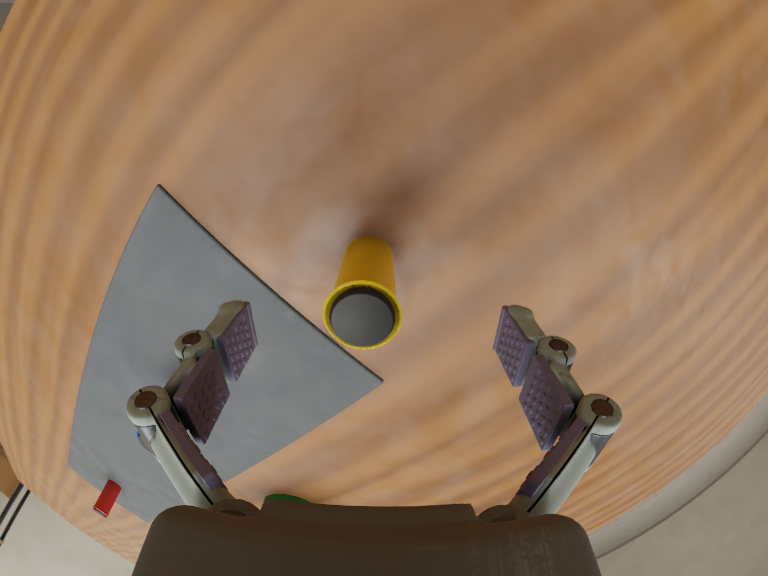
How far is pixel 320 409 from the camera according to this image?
9.35 inches

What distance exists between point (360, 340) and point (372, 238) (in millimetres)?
66

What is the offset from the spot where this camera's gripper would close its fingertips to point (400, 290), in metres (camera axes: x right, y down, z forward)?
(0.013, -0.014, 0.057)

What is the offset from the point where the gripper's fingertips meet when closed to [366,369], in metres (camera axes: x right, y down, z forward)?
(-0.008, 0.039, 0.081)

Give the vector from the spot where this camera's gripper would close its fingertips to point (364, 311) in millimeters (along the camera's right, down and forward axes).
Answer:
(-4, -7, -14)

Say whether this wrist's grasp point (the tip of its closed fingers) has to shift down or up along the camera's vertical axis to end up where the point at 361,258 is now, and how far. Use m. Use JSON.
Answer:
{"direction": "up", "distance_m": 0.029}

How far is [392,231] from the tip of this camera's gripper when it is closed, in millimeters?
62

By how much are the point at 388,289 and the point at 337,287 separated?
0.019 metres

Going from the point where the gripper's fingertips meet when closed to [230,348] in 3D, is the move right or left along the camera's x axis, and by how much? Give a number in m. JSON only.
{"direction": "left", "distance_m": 0.053}

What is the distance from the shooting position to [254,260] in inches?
7.35

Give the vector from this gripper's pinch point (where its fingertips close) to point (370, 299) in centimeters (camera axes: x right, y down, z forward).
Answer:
(-0.1, -1.2, -1.5)

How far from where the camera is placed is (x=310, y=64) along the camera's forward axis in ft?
0.455

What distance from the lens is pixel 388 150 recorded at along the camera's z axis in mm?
160

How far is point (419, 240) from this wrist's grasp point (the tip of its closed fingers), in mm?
65

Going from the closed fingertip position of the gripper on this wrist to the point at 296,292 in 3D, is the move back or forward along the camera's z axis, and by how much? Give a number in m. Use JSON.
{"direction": "forward", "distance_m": 0.057}

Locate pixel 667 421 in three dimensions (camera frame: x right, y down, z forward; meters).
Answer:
(0.346, 0.163, 0.276)

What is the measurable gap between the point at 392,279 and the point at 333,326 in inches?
1.40

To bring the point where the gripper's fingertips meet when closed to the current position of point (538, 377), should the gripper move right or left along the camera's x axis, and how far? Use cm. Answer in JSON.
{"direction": "right", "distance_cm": 5.5}

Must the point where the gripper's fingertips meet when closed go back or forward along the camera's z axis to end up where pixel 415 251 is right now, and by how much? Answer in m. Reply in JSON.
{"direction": "forward", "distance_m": 0.046}

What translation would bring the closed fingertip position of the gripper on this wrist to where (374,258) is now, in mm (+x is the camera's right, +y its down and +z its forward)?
(-1, -29, 13)
